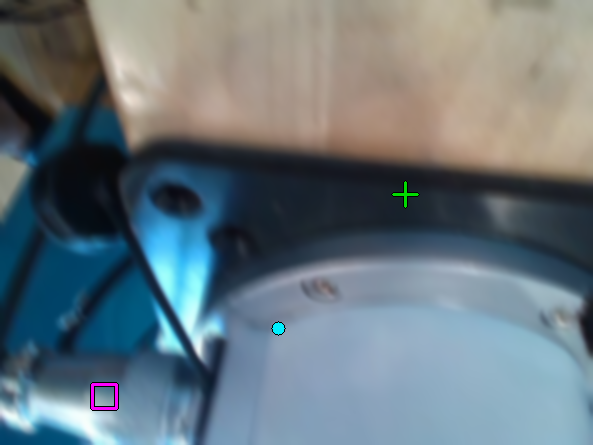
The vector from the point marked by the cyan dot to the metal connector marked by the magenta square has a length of 4.5 centimetres.
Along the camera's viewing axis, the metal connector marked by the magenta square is 14.7 centimetres out.
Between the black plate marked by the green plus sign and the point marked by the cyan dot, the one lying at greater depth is the point marked by the cyan dot.
